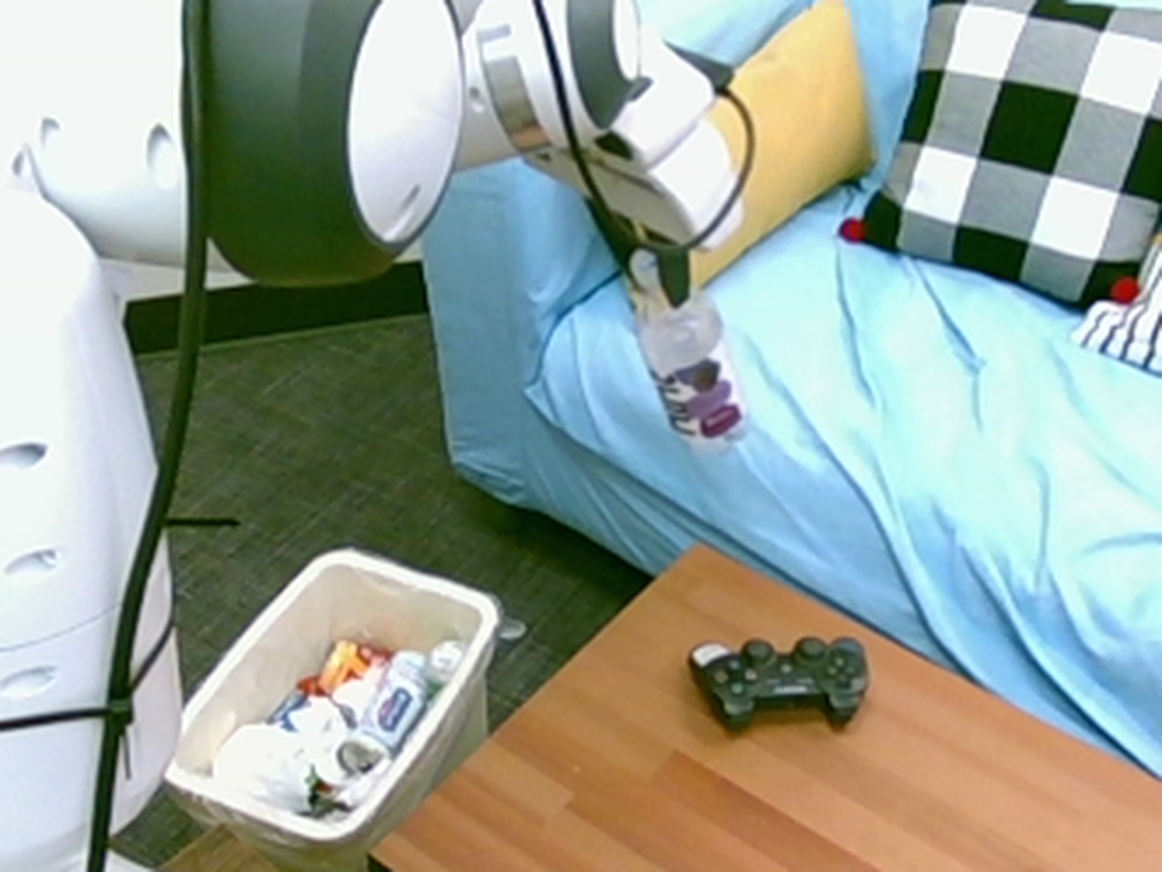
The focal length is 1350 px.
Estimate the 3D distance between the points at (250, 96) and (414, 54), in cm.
4.6
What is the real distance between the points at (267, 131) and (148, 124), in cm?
3.3
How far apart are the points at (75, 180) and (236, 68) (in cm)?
6.0
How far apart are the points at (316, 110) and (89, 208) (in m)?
0.077
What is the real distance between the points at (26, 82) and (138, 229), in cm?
4.5
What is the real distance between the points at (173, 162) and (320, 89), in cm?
4.6
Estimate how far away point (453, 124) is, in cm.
37.7
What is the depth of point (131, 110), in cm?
34.8
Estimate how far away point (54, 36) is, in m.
0.344
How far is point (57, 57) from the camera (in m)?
0.346
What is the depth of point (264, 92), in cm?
33.9
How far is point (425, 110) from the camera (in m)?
0.362
